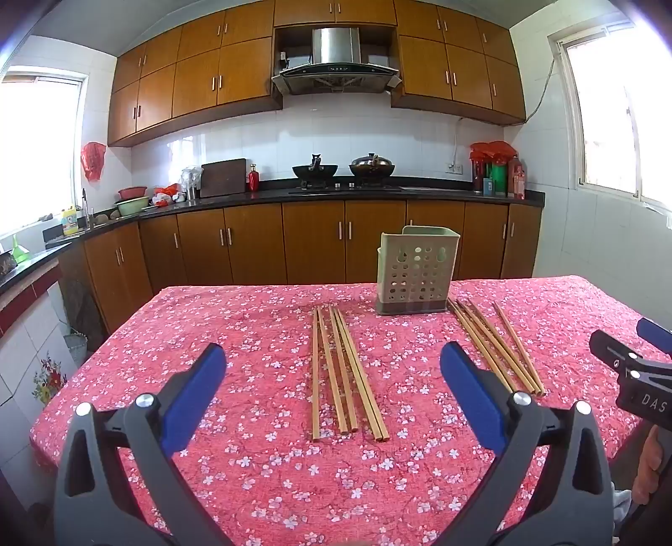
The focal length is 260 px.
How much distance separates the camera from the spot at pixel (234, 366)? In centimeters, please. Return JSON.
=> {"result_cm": 31.2}
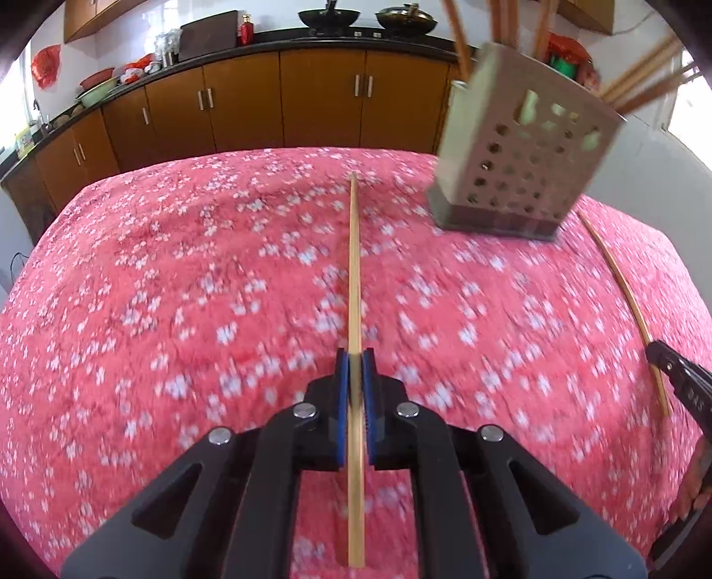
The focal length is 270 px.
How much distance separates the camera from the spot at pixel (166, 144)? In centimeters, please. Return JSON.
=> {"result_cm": 110.4}
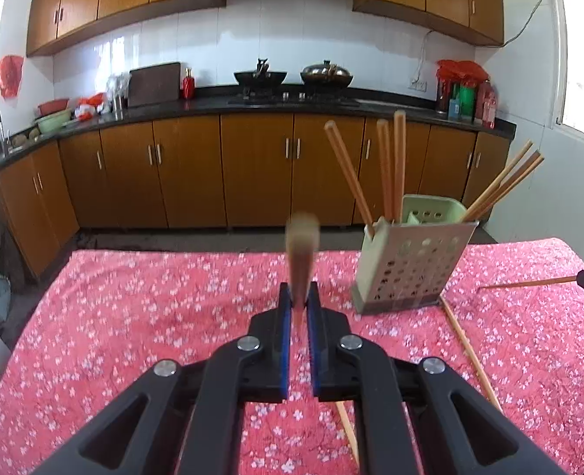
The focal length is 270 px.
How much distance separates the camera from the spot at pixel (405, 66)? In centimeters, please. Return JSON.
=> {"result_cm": 160.4}
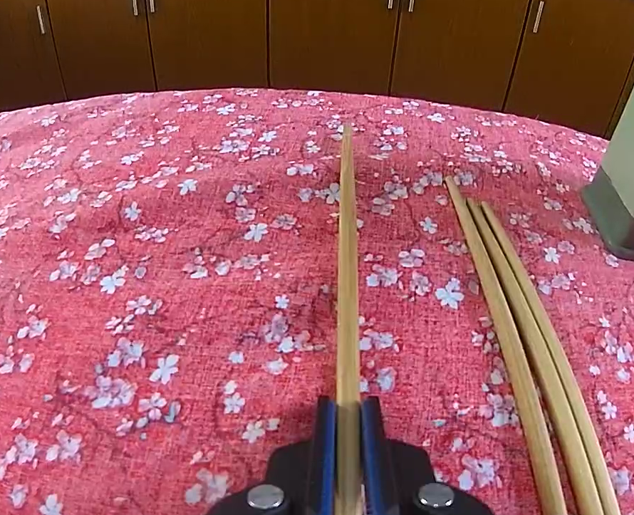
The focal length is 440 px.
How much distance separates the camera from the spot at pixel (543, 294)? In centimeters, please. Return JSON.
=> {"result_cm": 16.3}
